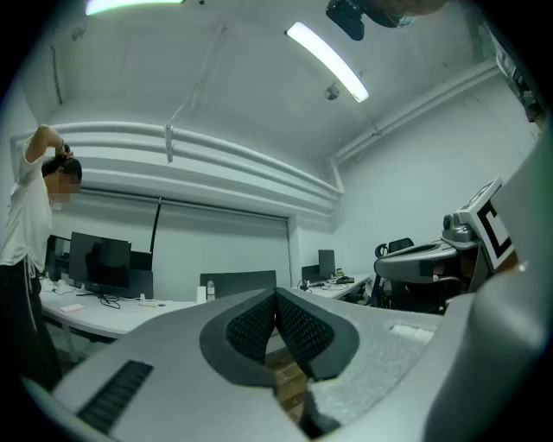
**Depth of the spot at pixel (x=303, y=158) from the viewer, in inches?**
95.4 inches

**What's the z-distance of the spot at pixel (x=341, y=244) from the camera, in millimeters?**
2349 millimeters

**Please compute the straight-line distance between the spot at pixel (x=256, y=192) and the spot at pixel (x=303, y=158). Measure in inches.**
55.0 inches

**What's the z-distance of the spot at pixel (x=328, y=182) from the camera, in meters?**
2.555 meters

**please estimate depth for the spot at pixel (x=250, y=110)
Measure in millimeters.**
1643 millimeters

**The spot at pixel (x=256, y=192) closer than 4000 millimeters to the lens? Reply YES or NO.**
YES

